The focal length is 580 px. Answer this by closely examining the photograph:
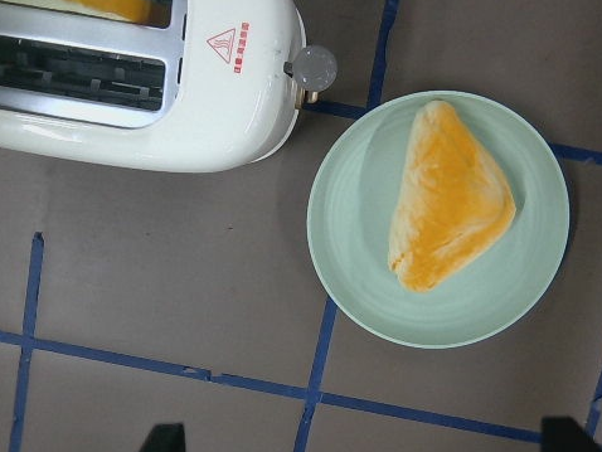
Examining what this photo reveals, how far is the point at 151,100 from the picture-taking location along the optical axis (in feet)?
1.147

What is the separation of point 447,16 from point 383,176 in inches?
5.08

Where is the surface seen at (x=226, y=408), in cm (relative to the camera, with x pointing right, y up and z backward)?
(-6.3, -15.4, -49.7)

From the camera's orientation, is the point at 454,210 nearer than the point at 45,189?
Yes

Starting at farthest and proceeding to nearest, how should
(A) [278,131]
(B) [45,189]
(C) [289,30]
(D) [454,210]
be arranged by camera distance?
1. (B) [45,189]
2. (D) [454,210]
3. (A) [278,131]
4. (C) [289,30]

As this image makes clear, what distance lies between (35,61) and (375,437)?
1.254ft

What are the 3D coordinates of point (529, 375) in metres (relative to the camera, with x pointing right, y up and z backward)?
(0.189, -0.124, -0.477)

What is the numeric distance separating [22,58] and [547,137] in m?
0.366

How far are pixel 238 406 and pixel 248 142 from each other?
27.4 cm

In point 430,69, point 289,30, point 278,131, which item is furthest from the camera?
point 430,69

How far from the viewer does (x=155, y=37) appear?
0.980 ft

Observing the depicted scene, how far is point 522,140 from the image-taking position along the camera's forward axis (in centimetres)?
43.2

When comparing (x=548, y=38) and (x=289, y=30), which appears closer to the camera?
(x=289, y=30)

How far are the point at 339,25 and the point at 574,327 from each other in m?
0.306

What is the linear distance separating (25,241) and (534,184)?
40.7 cm

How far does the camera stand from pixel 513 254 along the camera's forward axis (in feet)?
1.488

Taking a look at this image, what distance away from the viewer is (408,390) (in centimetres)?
48.5

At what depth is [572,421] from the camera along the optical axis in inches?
5.54

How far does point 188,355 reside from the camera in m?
0.491

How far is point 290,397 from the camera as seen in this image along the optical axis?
19.38 inches

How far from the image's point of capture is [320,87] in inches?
12.28

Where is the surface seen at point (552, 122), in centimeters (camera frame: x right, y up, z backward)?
(19.4, 8.0, -44.1)

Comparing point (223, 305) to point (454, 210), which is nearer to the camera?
point (454, 210)
